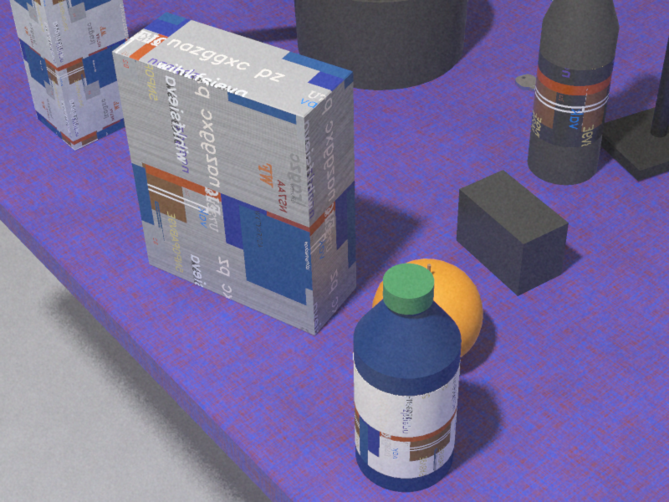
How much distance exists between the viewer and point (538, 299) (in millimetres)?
892

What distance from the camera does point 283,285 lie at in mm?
853

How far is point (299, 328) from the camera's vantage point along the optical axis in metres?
0.874

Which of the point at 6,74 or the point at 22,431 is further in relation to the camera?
the point at 22,431

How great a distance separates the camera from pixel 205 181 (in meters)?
0.830

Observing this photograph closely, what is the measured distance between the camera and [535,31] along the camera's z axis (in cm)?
117.9

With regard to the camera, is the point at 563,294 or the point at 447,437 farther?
the point at 563,294

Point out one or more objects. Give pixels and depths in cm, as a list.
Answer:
- block [511,232]: 87.1 cm
- key [526,82]: 110.5 cm

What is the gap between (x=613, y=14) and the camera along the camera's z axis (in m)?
0.906

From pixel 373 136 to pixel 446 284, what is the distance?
28.1 cm

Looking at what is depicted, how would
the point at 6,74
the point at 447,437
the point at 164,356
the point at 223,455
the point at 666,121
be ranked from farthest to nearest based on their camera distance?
the point at 223,455 > the point at 6,74 > the point at 666,121 > the point at 164,356 > the point at 447,437

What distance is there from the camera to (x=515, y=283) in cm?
89.1

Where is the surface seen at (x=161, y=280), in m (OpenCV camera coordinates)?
(-0.135, 0.023, 0.918)

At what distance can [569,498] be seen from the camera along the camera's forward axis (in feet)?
2.480

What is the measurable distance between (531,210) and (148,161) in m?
0.289

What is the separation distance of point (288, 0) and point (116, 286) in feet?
1.480

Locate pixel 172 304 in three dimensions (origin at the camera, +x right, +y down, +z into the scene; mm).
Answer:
(-124, 41, 898)

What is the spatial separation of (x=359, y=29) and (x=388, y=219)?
0.202 metres
